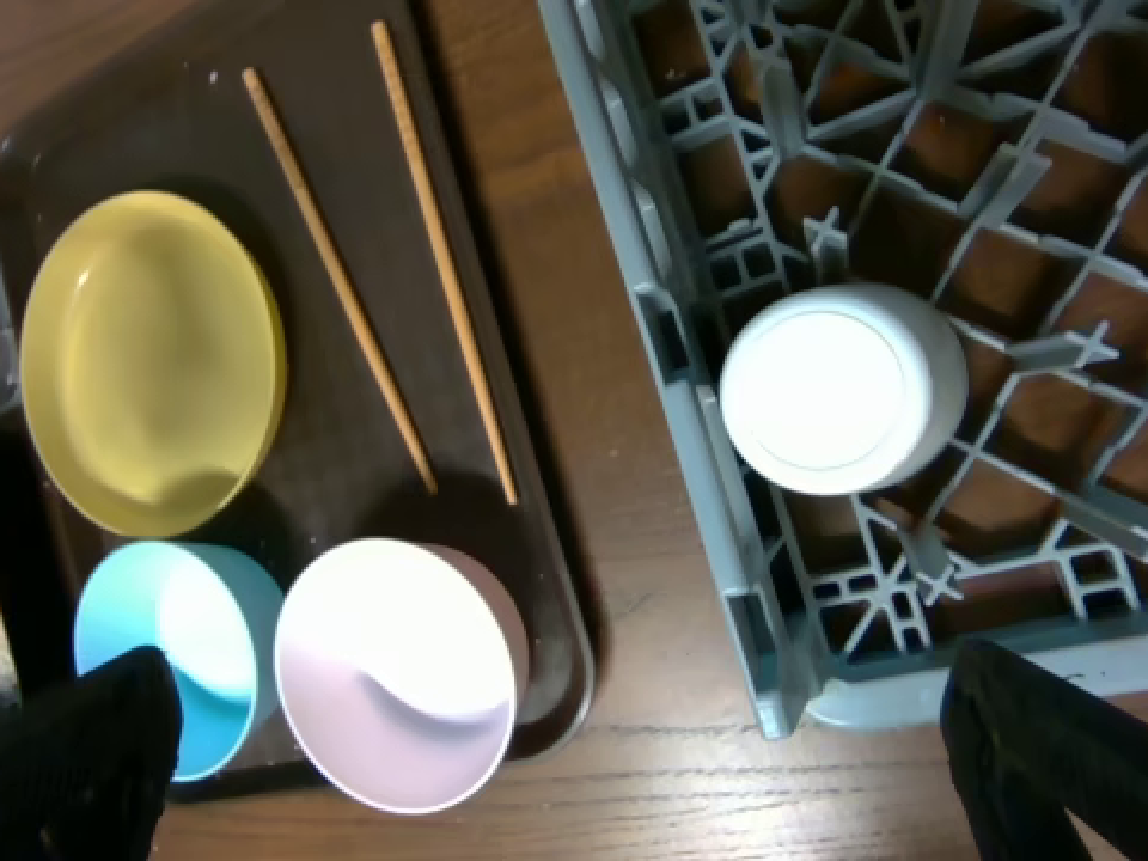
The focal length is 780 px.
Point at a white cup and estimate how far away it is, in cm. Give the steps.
Position in the image: (843, 395)
Endpoints: (826, 287), (860, 492)
Apparent span = √((860 - 826)² + (492 - 287)²) = 208 px
Actual span ≈ 5.7 cm
Depth = focal length × actual span / apparent span = 780 × 5.7 / 208 = 21.4 cm
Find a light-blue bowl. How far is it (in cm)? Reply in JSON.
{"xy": [156, 577], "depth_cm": 41.0}
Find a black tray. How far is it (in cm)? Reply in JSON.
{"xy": [151, 127], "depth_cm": 42.8}
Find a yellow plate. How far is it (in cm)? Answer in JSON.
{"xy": [151, 333], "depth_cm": 43.1}
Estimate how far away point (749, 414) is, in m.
0.220
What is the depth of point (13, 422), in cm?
47.4
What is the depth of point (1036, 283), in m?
0.279
